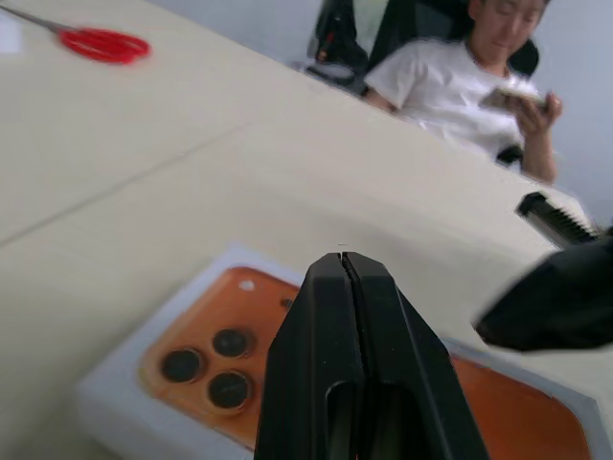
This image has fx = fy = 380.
1. Pixel 30,236 vs pixel 540,126: is the first one farther from the camera? Write 1 for yes and 0 for no.
0
2. the depth at the seated person at 461,77? Report lengths in centimetres. Round it. Answer in a sentence.
It's roughly 92cm from the lens.
3. Is pixel 565,276 nearer to the camera than pixel 538,133, or the other way round? Answer in a sentence.
That's pixel 565,276.
